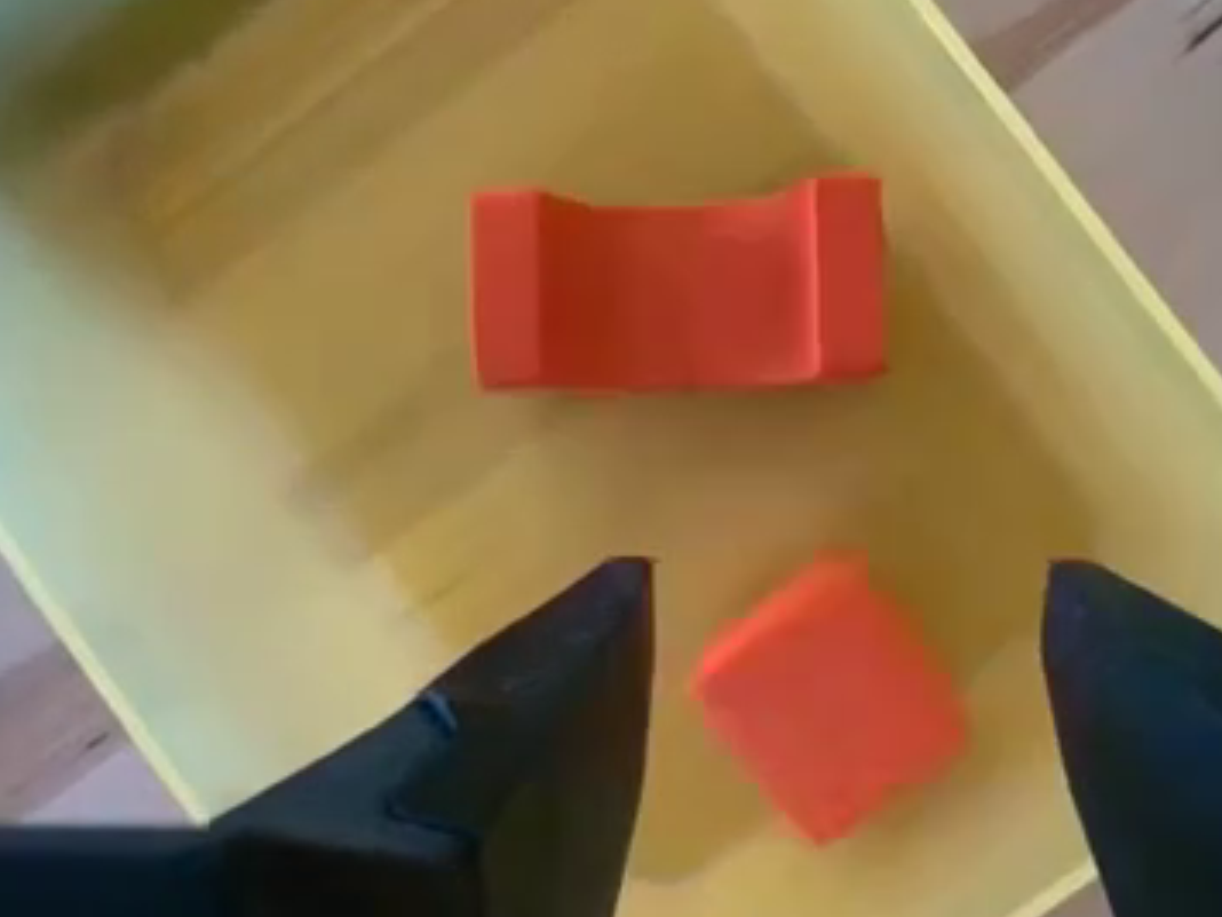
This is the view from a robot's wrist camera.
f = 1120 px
Operator: I'm curious how wide the red block near (x=633, y=297) is. [centimetres]
Robot: That'd be about 2.7 cm.
Operator: Any idea how far the small orange cube near (x=822, y=688) is from the red block near (x=633, y=297)? [centimetres]
Robot: Looks like 6.6 cm.
Operator: Does the small orange cube near (x=822, y=688) stretch wider than 1.6 cm? Return a boolean.
Robot: true
Operator: What's the z-distance of the red block near (x=633, y=297) from the camera? [centimetres]
Robot: The camera is 16.8 cm from the red block near (x=633, y=297).
